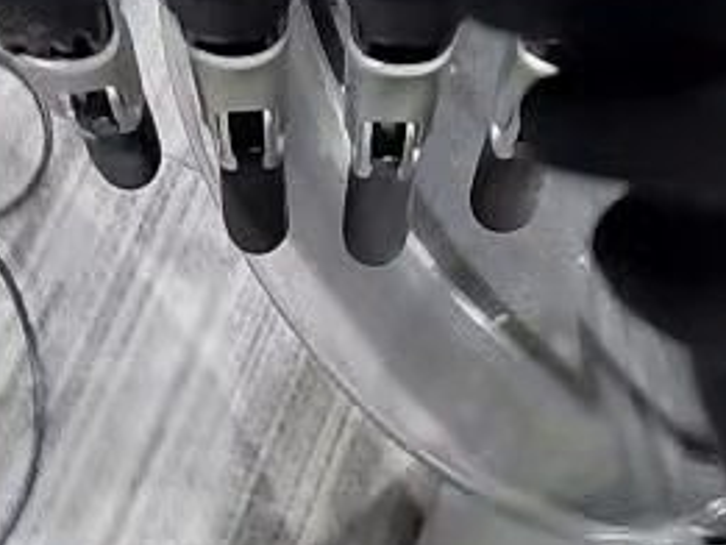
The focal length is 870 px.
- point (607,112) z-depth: 6 cm
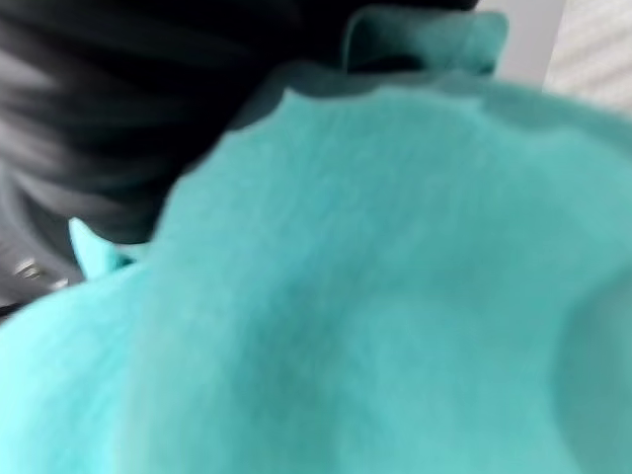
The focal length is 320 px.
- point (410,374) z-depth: 4 cm
